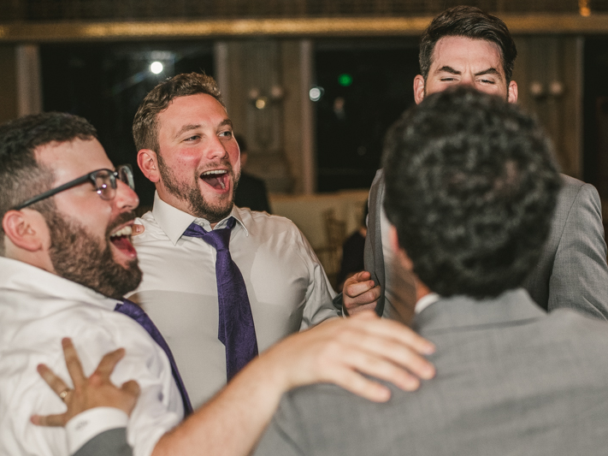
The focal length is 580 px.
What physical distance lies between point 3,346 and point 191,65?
9816 mm

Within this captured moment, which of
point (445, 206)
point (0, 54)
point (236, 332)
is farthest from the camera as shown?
point (0, 54)

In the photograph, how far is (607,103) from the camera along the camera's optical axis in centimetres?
989

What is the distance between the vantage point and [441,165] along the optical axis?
792mm

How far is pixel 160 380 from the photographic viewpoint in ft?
3.61

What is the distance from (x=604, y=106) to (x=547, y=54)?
1309 millimetres

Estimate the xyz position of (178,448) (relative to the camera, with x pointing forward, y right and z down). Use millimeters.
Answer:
(927, -203, 356)

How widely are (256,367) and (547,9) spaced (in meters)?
10.8

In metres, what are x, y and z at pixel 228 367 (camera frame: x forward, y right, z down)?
(1.61, -0.21, 0.39)

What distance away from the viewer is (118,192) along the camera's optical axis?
1267mm

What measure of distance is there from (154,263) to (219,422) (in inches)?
34.9

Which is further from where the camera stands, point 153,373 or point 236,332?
point 236,332

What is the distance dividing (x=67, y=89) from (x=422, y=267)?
10.7 meters

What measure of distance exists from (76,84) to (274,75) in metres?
3.60

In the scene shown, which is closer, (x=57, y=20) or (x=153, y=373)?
(x=153, y=373)

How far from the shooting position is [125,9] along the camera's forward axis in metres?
9.66

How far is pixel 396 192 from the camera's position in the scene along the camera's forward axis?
845 mm

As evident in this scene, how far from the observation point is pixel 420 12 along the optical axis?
9943 mm

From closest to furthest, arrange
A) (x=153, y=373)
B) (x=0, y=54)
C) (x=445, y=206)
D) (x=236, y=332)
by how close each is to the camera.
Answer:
(x=445, y=206), (x=153, y=373), (x=236, y=332), (x=0, y=54)

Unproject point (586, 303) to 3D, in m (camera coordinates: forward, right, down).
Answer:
(1.37, 0.66, 0.18)

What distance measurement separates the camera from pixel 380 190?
5.54ft

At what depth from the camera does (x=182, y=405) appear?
122 cm

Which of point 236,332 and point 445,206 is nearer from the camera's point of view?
point 445,206
